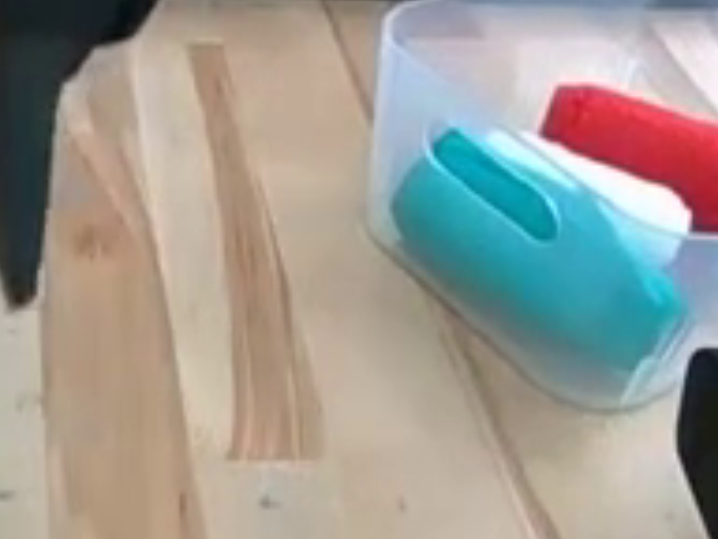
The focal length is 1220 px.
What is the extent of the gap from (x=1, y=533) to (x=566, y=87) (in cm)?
27.3

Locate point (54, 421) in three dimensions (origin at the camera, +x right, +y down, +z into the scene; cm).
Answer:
(-9.2, 4.6, 36.0)

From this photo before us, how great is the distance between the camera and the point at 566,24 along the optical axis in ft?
1.99

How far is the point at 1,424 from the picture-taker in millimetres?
355

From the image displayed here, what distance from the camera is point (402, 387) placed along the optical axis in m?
0.40

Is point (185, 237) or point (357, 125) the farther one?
point (357, 125)

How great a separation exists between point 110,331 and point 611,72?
29.2 centimetres

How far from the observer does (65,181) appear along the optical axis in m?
0.45

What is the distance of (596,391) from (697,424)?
296mm

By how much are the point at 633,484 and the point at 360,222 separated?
0.451 feet

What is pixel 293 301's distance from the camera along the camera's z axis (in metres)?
0.42

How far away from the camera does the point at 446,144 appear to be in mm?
422

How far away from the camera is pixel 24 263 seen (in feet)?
0.85

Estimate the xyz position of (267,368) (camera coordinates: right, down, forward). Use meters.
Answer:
(-0.031, 0.032, 0.395)

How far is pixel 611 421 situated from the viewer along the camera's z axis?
40.9cm

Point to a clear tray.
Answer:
[671, 192]

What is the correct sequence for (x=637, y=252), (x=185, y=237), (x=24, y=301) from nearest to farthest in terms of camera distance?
(x=24, y=301)
(x=637, y=252)
(x=185, y=237)
